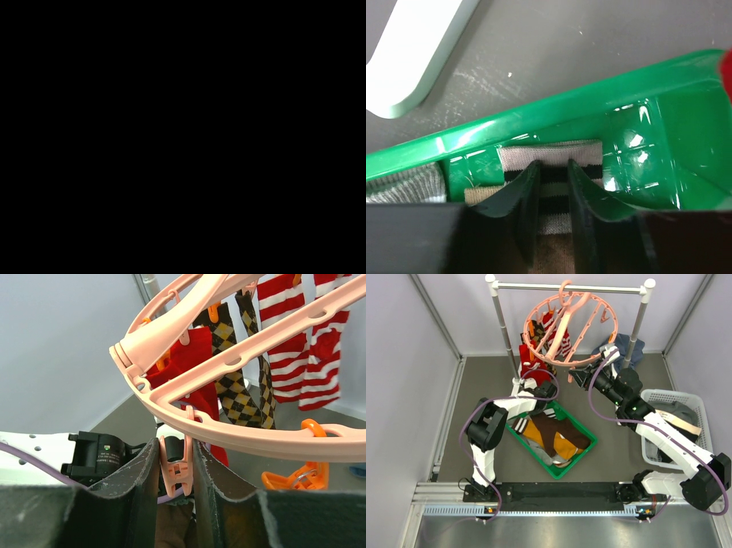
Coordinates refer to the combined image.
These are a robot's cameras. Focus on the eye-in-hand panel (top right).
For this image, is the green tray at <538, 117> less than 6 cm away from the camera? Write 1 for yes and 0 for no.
0
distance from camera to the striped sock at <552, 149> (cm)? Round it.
about 14 cm
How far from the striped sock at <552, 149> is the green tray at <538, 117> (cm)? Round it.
about 5 cm
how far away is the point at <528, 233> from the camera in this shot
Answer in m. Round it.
about 0.10 m
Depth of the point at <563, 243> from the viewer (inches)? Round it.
about 5 in
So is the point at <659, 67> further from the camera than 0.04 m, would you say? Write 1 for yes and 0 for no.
1
